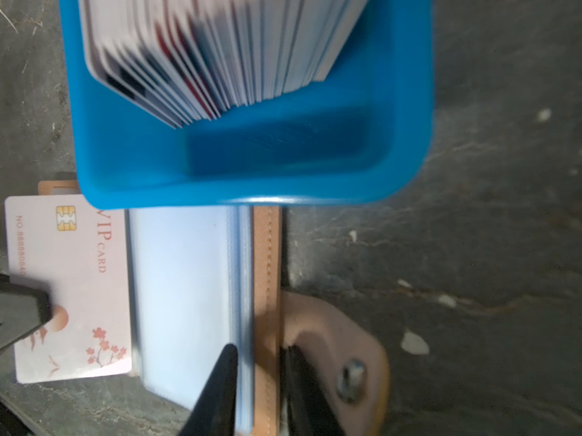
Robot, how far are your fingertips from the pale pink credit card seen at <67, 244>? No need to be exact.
approx. 108 mm
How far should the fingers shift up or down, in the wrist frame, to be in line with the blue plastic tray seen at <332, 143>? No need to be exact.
71 mm up
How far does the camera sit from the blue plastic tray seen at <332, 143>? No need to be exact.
approx. 84 mm
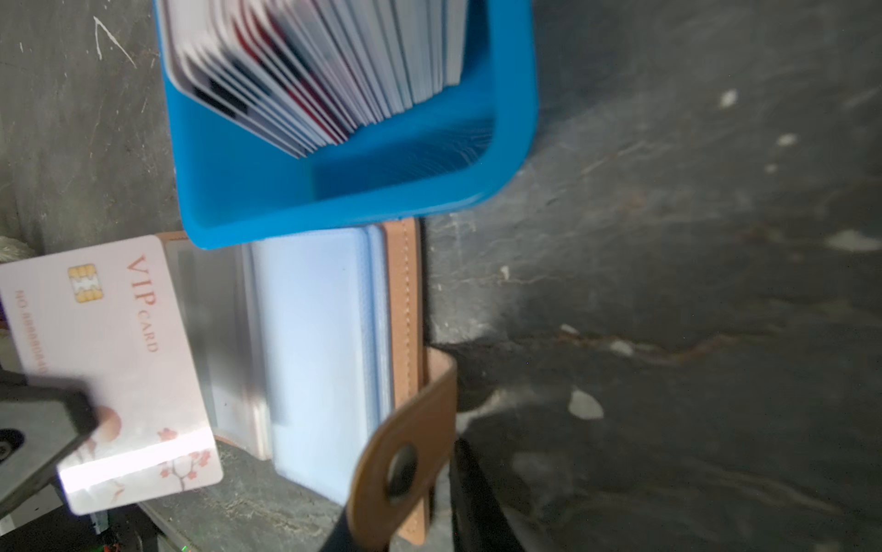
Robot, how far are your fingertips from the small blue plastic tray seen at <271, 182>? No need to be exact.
approx. 96 mm
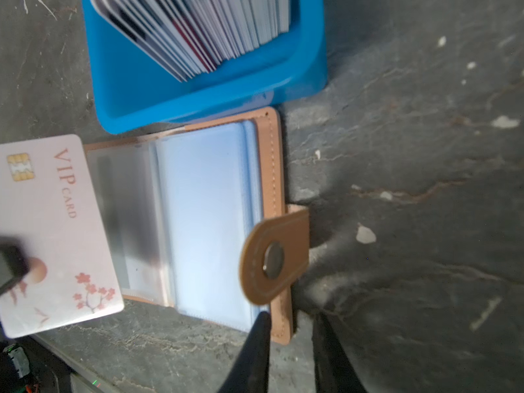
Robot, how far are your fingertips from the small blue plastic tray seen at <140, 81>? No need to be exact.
approx. 123 mm
